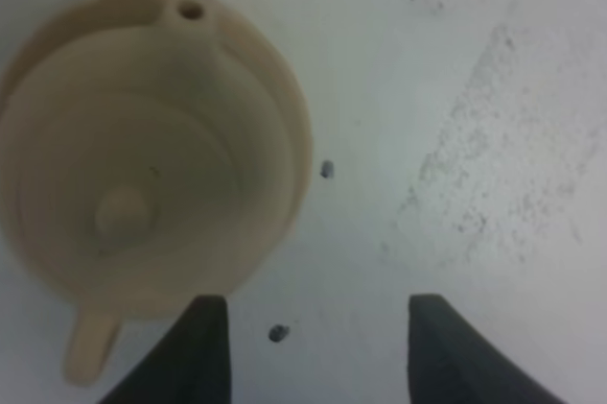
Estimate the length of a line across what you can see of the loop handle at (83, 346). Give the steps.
Real span ≈ 1.2 cm
Opposite edges: (70, 342), (107, 354)
Apparent span = √((107 - 70)² + (354 - 342)²) = 39 px
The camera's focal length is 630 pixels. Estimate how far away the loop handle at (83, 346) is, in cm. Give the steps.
Distance = focal length × real span / apparent span = 630 × 1.2 / 39 = 19.4 cm
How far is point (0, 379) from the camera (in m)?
0.24
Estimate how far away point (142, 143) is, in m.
0.17
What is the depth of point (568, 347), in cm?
25.5
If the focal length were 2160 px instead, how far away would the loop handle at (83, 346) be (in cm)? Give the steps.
Distance = focal length × real span / apparent span = 2160 × 1.2 / 39 = 66.5 cm
